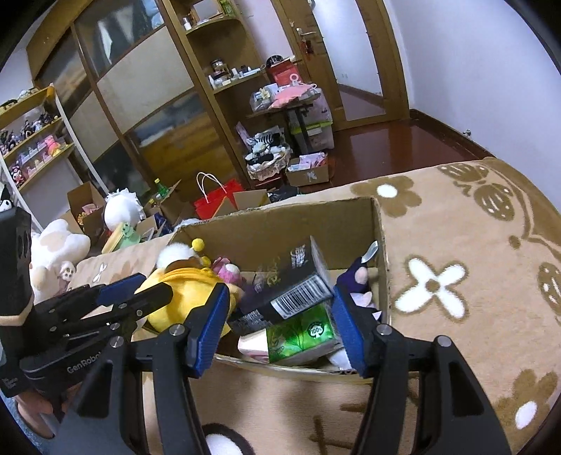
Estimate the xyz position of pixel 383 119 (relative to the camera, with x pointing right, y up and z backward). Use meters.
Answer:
(0.939, 1.033, -1.614)

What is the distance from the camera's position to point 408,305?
19.4 cm

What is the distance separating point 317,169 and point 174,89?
0.971 m

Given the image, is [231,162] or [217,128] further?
[231,162]

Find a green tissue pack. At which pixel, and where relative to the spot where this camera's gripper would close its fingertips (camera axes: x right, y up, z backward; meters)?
[302,335], offset (0.014, -0.034, -0.006)

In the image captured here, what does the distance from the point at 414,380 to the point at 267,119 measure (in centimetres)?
150.6

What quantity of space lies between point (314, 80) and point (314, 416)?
1878 millimetres

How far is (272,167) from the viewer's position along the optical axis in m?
1.179

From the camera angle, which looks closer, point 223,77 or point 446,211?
point 446,211

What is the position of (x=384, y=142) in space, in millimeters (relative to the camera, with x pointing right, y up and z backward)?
(790, 677, -1393)

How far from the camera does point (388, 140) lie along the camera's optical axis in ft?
4.577

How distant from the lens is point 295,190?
109.3cm

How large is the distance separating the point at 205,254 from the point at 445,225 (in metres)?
0.346

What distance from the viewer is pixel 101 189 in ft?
4.147

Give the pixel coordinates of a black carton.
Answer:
(291,283)

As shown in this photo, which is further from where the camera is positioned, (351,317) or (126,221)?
(126,221)

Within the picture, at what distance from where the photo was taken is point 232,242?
26.5cm

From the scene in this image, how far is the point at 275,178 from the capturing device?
1222 mm

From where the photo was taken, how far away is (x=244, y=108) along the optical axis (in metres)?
1.255
